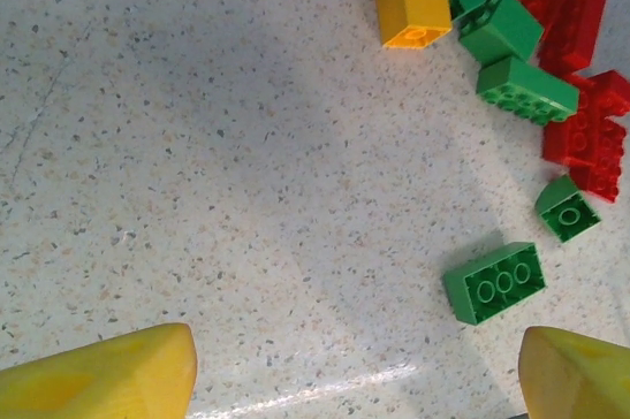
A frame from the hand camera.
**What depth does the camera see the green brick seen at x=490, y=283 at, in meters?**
0.276 m

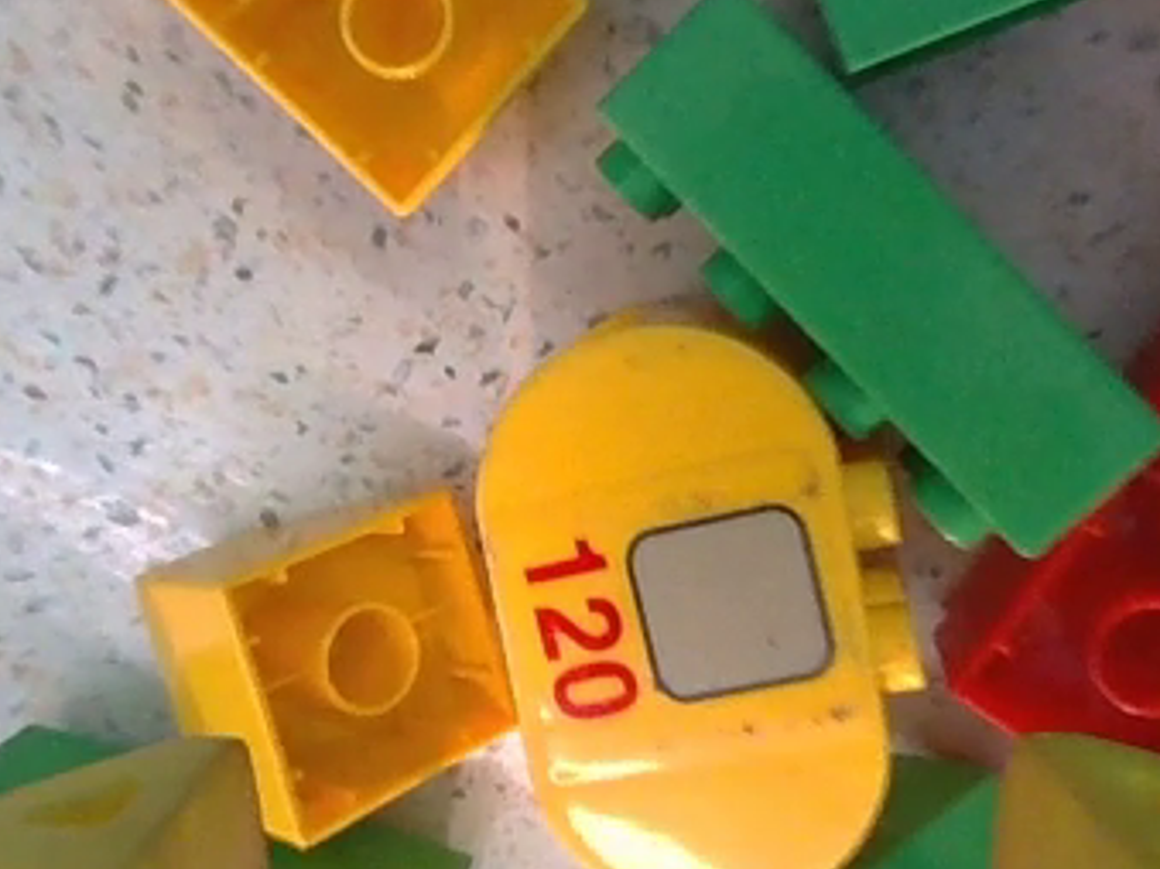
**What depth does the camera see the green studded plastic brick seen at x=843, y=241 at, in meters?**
0.133 m

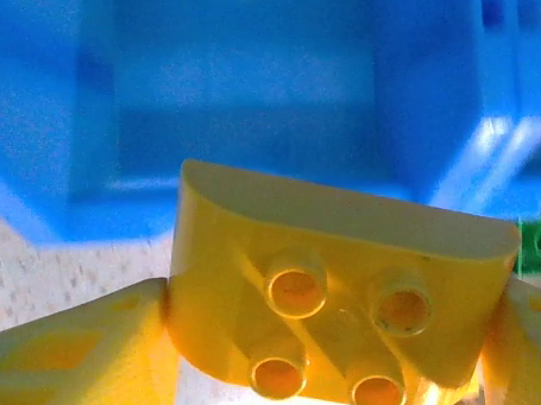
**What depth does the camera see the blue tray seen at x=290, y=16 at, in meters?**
0.228 m

